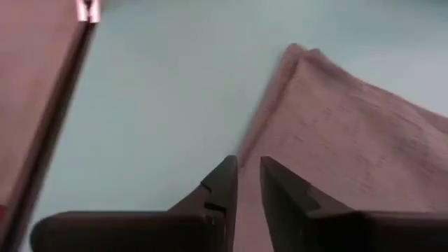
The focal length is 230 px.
lateral gap to the towel at [350, 140] - right 0.112 meters
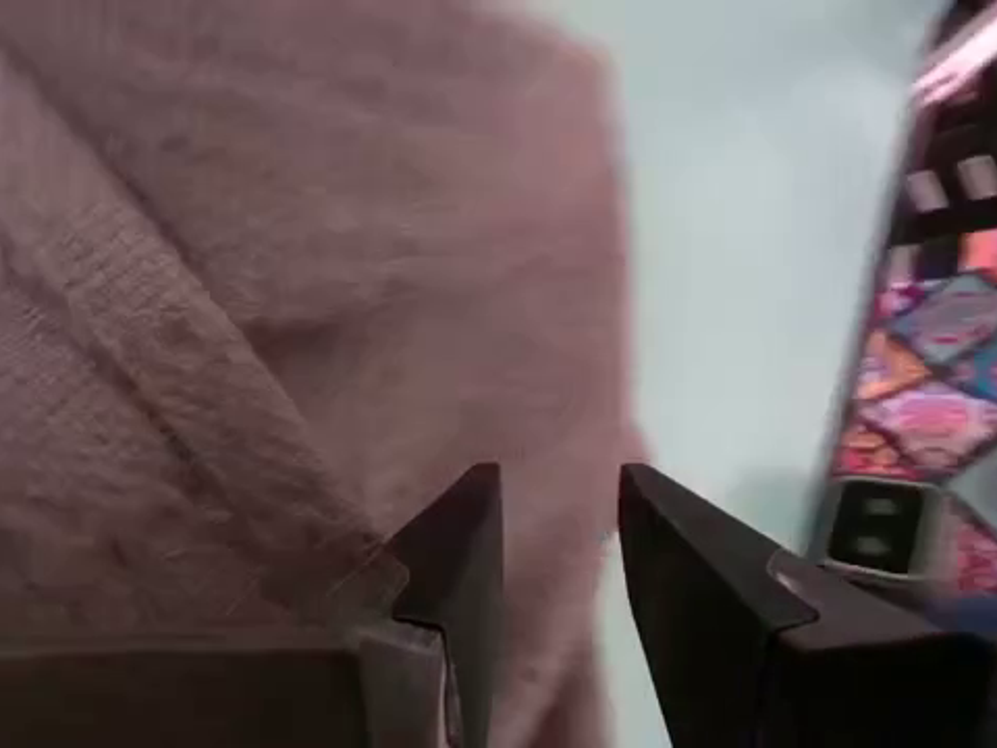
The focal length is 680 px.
lateral gap to the towel at [142, 312] - left 0.068 meters
